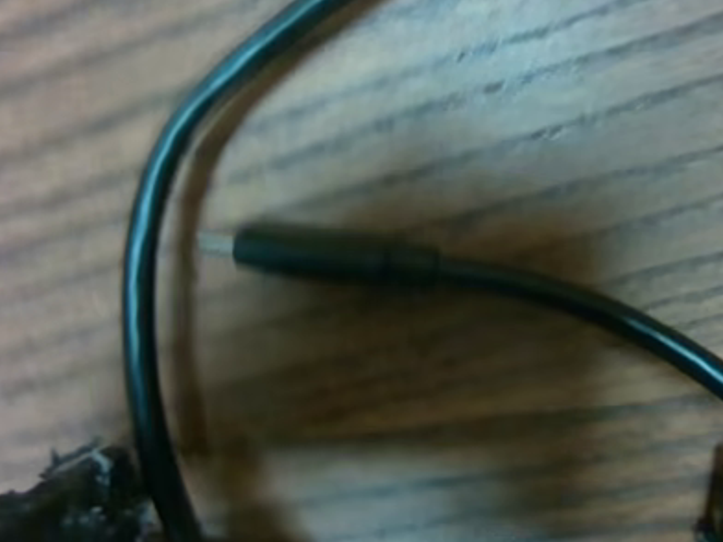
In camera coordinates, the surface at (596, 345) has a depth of 9.3 cm.
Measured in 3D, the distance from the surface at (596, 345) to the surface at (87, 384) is 8.7 cm.
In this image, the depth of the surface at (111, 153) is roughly 10.5 cm.
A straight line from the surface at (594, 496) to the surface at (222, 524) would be 6.4 cm long.
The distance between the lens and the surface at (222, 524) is 10.8 cm.
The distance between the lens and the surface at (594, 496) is 9.6 cm.
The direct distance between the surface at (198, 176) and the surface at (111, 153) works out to 1.5 cm.
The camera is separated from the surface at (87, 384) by 11.0 cm.
